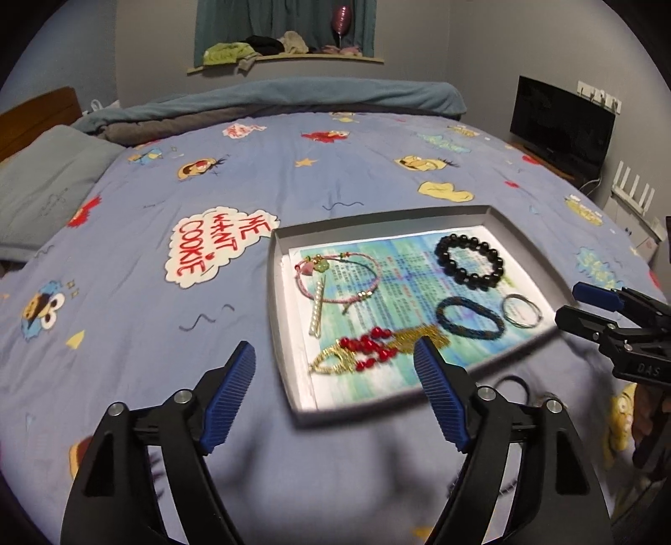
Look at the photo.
I'd like the distance from the camera to the spot at pixel (227, 114).
A) 78.3 centimetres
B) 37.9 centimetres
A
Using depth, how far is the spot at pixel (284, 88) from the spot at pixel (227, 114)?
A) 14.2 centimetres
B) 25.2 centimetres
B
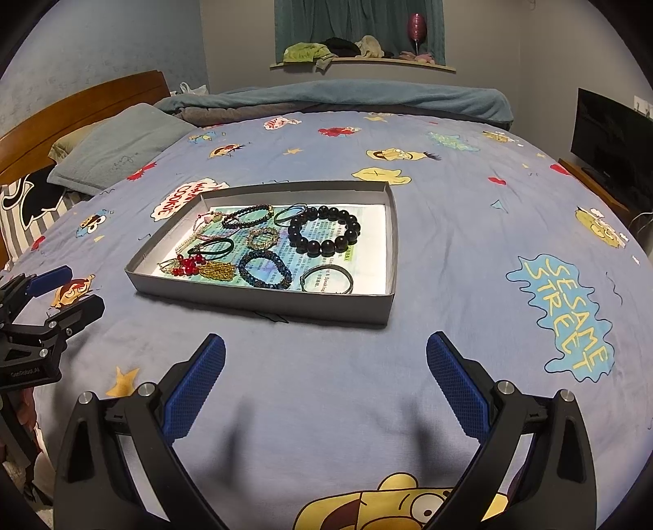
I'd like the distance from the camera to the spot at pixel (498, 222).
A) 27.1 centimetres
B) 18.8 centimetres
A
Using depth, how far is the spot at pixel (498, 222) from the spot at pixel (273, 452)?
A) 35.0 centimetres
B) 21.4 centimetres
C) 13.1 centimetres
A
